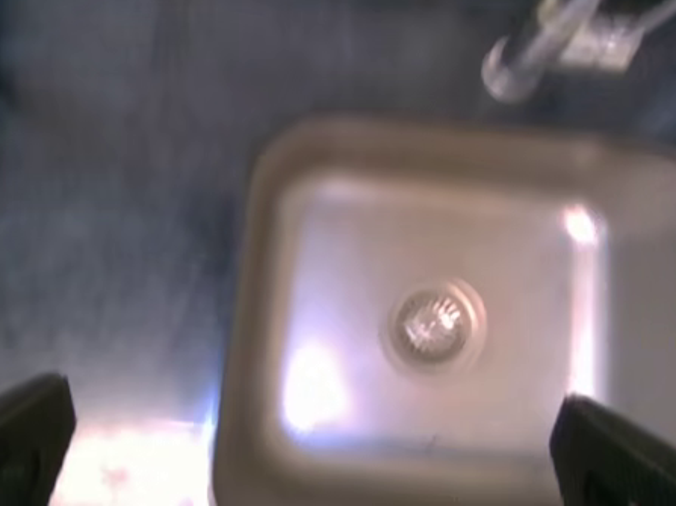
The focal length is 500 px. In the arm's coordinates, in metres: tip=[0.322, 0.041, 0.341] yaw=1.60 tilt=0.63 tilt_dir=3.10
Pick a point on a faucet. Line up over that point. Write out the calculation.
Faucet: at (542, 41)
Going straight down, the gripper lands at: (294, 328)
Error right in the image ≈ 0.183 m
Error up in the image ≈ 0.227 m
Image right, in the arm's axes = (cos(yaw), sin(yaw)) = (cos(1.60), sin(1.60)) = (-0.029, 1.000)
Image up, in the arm's axes = (-sin(yaw), cos(yaw)) = (-1.000, -0.029)
Move = error right × image right + error up × image up = 0.183 × (-0.029, 1.000) + 0.227 × (-1.000, -0.029) = (-0.232, 0.176) m
Target = tip + move = (0.322, 0.041) + (-0.232, 0.176) = (0.090, 0.217) m
Length of the move = √((-0.232)² + 0.176²) = 0.291 m
Lined up before the move (within 0.02 m)? 0.291 ≥ 0.02, so no
